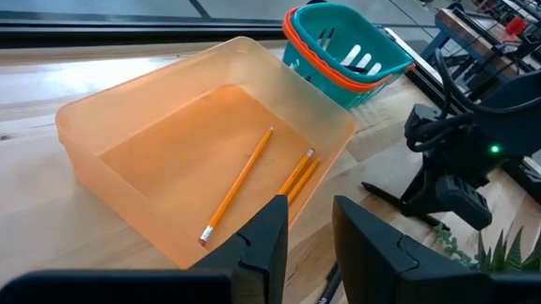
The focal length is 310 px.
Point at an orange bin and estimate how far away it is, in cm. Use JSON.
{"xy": [106, 127], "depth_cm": 26.8}
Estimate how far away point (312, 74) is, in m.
0.42
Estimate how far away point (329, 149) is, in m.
0.40
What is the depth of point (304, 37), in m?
0.41
